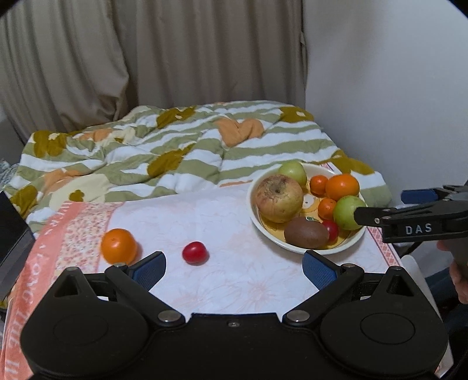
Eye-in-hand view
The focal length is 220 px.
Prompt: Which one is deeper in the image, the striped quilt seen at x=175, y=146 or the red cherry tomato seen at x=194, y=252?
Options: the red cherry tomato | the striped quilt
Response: the striped quilt

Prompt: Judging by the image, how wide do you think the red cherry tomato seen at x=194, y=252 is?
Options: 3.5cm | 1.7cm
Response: 3.5cm

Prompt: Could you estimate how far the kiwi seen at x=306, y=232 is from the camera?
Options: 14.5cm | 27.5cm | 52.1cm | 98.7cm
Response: 27.5cm

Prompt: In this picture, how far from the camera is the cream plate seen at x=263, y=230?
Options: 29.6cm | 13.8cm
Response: 29.6cm

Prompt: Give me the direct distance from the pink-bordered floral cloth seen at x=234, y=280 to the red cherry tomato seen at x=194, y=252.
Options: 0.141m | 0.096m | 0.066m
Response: 0.066m

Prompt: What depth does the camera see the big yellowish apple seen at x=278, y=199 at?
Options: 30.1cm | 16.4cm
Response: 30.1cm

